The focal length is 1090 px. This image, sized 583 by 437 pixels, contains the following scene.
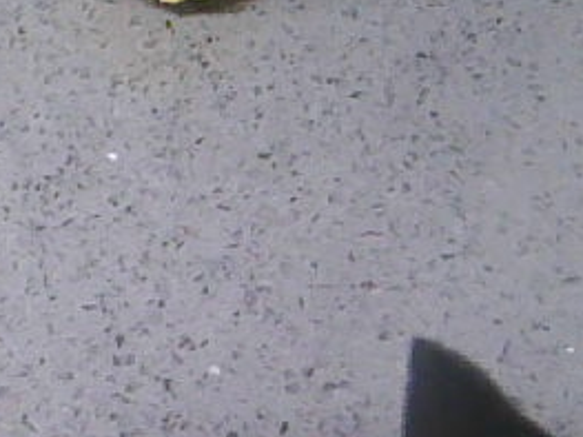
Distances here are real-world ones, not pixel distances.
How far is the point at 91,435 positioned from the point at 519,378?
9.6 cm

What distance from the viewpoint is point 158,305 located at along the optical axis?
253 millimetres

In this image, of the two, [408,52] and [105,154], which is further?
[408,52]

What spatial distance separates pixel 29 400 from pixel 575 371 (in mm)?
122

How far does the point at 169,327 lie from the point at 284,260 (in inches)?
1.28

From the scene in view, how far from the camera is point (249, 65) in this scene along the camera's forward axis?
28.7 cm

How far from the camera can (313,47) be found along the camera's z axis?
0.958 ft

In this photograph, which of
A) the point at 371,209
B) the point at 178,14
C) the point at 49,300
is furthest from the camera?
the point at 178,14

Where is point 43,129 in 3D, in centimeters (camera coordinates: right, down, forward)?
(-6.2, -2.2, 27.0)

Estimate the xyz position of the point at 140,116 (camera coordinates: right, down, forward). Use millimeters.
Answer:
(-38, -26, 276)

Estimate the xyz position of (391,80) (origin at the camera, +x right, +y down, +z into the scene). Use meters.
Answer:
(0.026, -0.036, 0.290)

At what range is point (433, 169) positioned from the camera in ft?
0.916

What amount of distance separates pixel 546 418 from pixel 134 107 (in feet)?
0.396

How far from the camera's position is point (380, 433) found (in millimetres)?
247

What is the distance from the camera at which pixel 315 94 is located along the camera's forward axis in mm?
285

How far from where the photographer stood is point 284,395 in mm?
248

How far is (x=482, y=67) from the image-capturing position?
295 millimetres

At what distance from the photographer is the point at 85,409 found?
0.788 feet

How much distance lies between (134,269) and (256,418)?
44 mm

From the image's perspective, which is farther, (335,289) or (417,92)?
(417,92)

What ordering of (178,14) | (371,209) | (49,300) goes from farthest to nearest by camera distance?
(178,14) → (371,209) → (49,300)

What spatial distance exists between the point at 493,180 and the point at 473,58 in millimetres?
36
